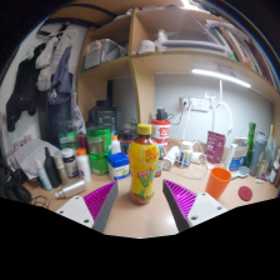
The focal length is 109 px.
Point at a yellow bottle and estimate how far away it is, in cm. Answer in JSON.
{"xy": [144, 164], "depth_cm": 21.9}
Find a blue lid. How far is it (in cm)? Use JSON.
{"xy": [118, 159], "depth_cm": 34.9}
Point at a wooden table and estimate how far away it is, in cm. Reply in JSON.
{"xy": [138, 215], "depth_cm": 22.5}
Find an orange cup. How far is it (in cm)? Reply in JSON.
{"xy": [220, 183], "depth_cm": 20.7}
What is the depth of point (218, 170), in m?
0.268
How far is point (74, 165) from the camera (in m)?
0.335
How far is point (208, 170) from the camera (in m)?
0.413
